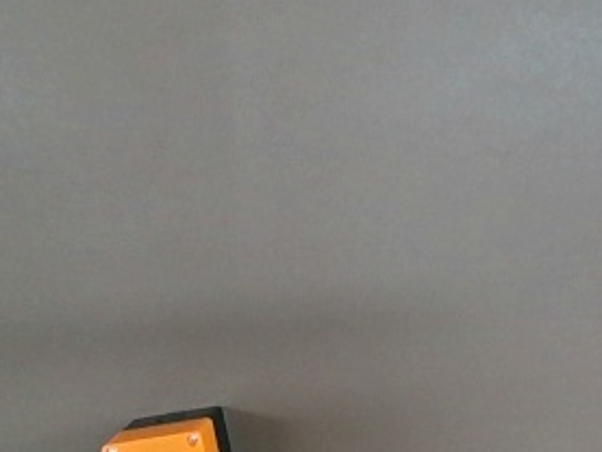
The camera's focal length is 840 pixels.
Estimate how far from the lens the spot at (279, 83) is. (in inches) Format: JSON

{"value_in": 24.5}

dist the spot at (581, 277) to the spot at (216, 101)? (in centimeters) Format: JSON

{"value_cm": 29.5}

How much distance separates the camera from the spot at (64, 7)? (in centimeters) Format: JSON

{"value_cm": 64.2}

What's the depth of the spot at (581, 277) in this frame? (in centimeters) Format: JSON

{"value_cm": 59.6}

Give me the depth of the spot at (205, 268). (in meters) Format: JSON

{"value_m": 0.641}

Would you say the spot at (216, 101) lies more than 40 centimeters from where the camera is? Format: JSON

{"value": true}

